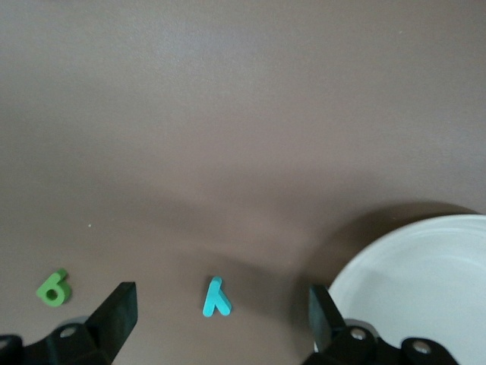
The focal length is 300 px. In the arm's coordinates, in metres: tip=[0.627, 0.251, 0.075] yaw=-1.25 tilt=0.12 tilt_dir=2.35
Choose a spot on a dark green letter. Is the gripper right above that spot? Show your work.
Dark green letter: pixel (54, 288)
Spot straight below the gripper: (240, 240)
Offset right in the image: about -0.167 m
Offset up in the image: about -0.048 m
Image right, in the arm's axes = (cos(yaw), sin(yaw)) = (cos(-1.25), sin(-1.25)) = (0.315, -0.949)
Image up, in the arm's axes = (-sin(yaw), cos(yaw)) = (0.949, 0.315)
Move = offset right * image right + offset up * image up = -0.167 * (0.315, -0.949) + (-0.048) * (0.949, 0.315) = (-0.098, 0.143) m
New position = tip + move = (0.627, 0.251) + (-0.098, 0.143) = (0.529, 0.394) m
Distance to move = sqrt((-0.098)^2 + 0.143^2) = 0.173 m
Lined up (within 0.02 m)? 0.173 >= 0.02, so no
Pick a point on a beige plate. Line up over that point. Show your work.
Beige plate: pixel (425, 288)
Spot straight below the gripper: (240, 240)
Offset right in the image: about 0.146 m
Offset up in the image: about -0.034 m
Image right, in the arm's axes = (cos(yaw), sin(yaw)) = (cos(-1.25), sin(-1.25)) = (0.315, -0.949)
Image up, in the arm's axes = (-sin(yaw), cos(yaw)) = (0.949, 0.315)
Move = offset right * image right + offset up * image up = 0.146 * (0.315, -0.949) + (-0.034) * (0.949, 0.315) = (0.014, -0.149) m
New position = tip + move = (0.627, 0.251) + (0.014, -0.149) = (0.641, 0.102) m
Distance to move = sqrt(0.014^2 + (-0.149)^2) = 0.150 m
Already lined up (within 0.02 m)? 0.150 >= 0.02, so no
